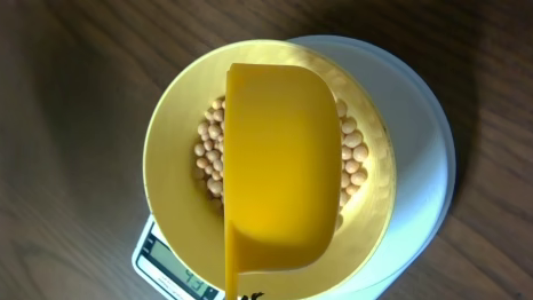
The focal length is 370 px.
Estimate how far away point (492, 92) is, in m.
0.190
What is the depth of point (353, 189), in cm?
18.6
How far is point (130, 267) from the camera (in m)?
0.319
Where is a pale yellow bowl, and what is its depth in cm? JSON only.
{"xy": [188, 219], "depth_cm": 20.4}
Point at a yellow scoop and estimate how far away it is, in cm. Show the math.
Position in the image: (283, 160)
Endpoints: (224, 196), (337, 200)
Size in the image = √((337 − 224)² + (200 − 196)²) = 113 px
Physical size ≈ 3.1 cm
Depth = focal length × physical size ÷ size in the image = 370 × 3.1 ÷ 113 = 10.2 cm
